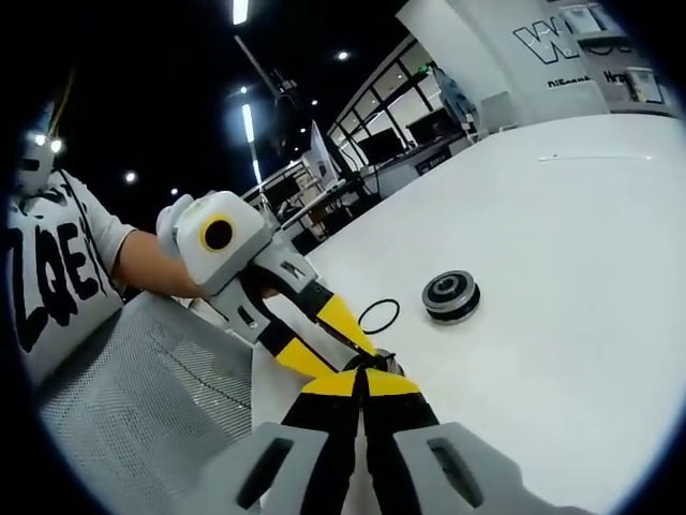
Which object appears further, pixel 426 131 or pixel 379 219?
pixel 426 131

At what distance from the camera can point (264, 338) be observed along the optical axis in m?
0.141

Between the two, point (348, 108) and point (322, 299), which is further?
point (348, 108)

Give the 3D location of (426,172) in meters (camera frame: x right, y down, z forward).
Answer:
(0.687, -0.873, 1.951)

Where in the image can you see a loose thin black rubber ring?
(377, 315)

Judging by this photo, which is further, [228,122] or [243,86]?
[228,122]

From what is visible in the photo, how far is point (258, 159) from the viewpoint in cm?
394.7

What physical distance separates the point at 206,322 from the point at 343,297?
21.8cm

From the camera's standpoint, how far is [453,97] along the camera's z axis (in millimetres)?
1671

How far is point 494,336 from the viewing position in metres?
0.116

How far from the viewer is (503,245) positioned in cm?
18.1

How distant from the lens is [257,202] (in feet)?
14.512

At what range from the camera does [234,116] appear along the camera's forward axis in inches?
97.58

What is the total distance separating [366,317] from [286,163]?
523.9 cm

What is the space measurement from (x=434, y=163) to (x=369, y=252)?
6.513ft

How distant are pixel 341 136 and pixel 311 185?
1.638m

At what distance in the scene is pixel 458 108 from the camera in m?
1.737

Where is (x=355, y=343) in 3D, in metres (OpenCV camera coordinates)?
(0.001, 0.050, 0.137)
